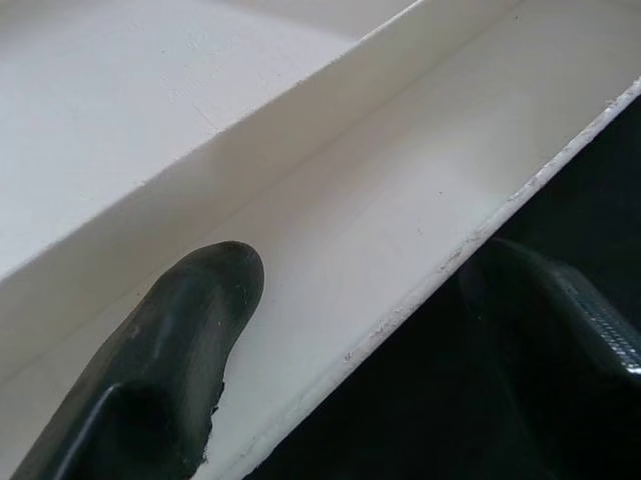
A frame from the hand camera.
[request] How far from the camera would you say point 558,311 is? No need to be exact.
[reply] About 3 in.
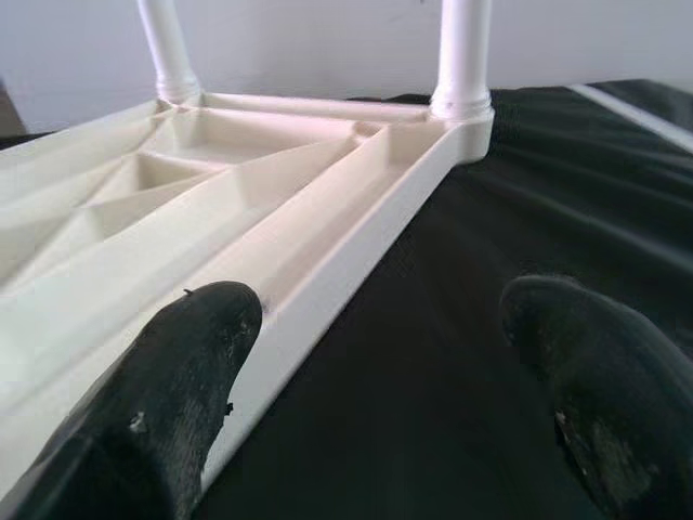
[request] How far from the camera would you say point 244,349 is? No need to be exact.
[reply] About 4 in.
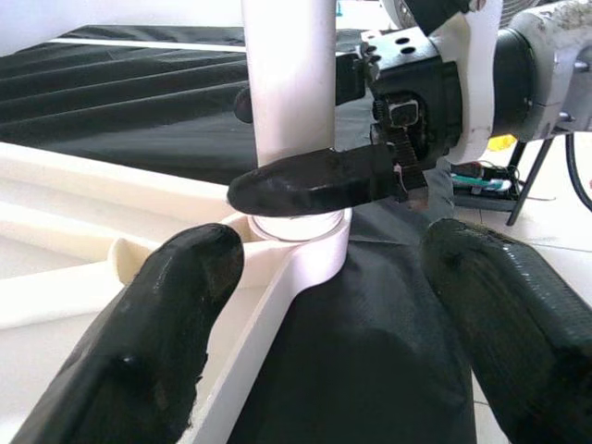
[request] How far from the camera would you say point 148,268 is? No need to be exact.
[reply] About 3 in.
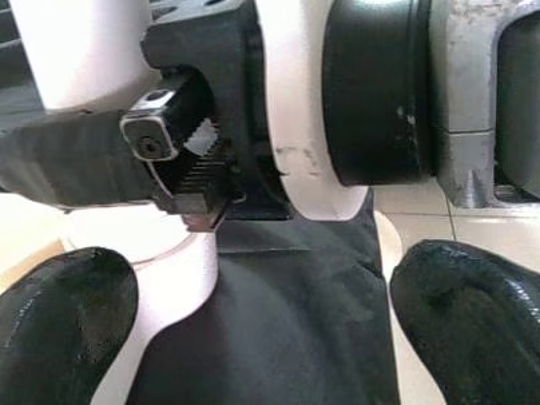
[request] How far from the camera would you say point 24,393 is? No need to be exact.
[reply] About 2 in.
